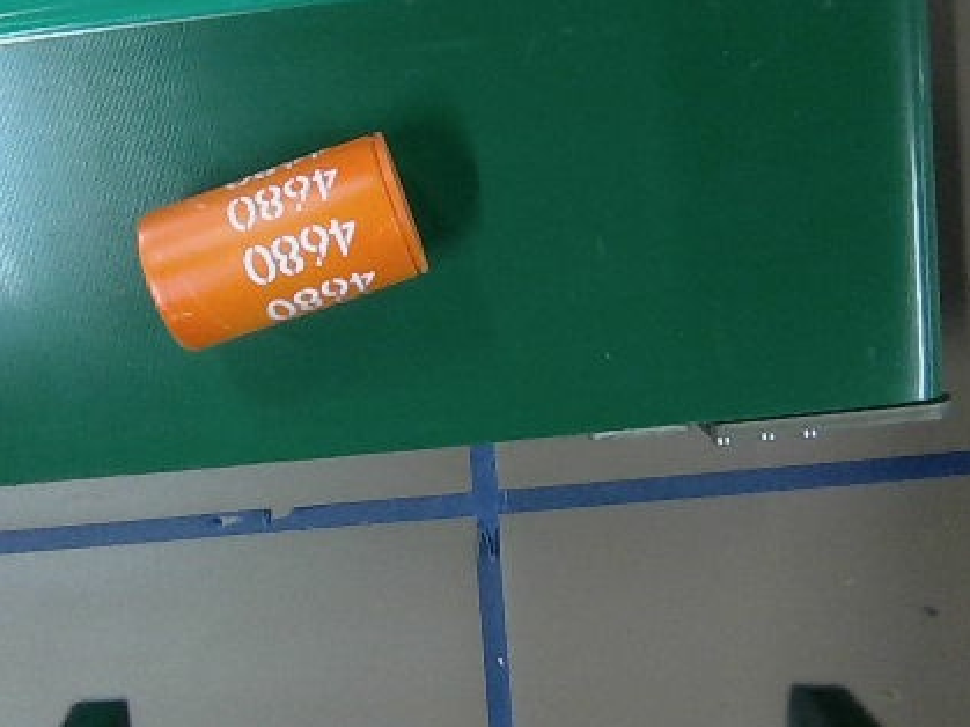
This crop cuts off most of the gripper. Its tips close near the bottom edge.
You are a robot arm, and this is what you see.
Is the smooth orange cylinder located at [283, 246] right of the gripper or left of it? left
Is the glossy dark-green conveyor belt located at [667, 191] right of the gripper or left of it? right
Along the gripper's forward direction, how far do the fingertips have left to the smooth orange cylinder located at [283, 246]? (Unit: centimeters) about 16.6 cm
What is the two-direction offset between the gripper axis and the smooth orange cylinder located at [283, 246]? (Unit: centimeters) left 3.9 cm / up 6.4 cm
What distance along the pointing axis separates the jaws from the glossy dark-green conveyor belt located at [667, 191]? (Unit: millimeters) about 197 mm
